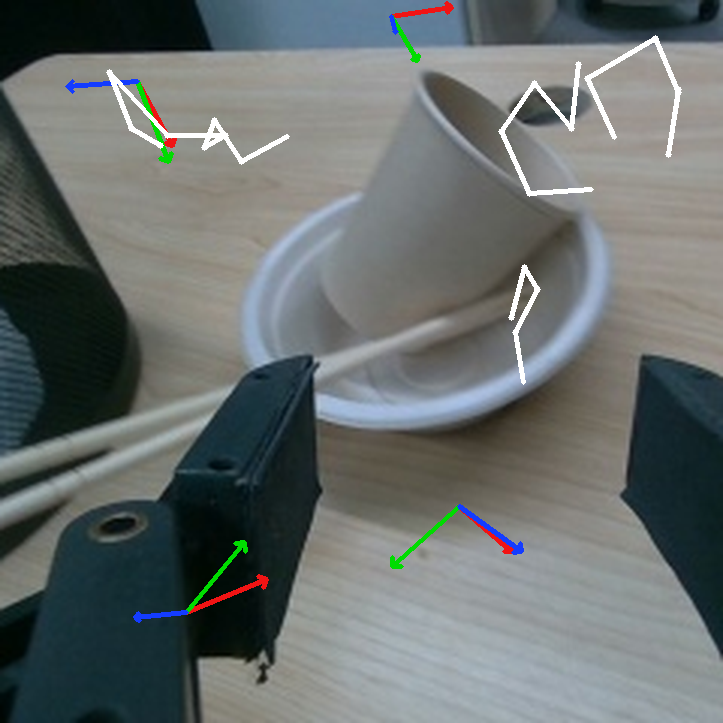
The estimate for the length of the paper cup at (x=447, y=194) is 87mm.
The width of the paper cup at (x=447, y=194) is 60mm.
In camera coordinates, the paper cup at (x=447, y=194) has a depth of 214mm.
